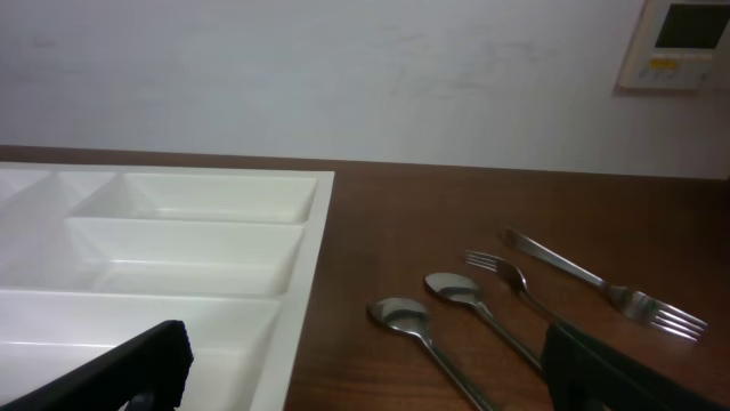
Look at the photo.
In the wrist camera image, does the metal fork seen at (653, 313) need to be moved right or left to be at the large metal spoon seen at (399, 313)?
left
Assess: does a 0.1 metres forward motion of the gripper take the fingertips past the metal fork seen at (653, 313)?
nope
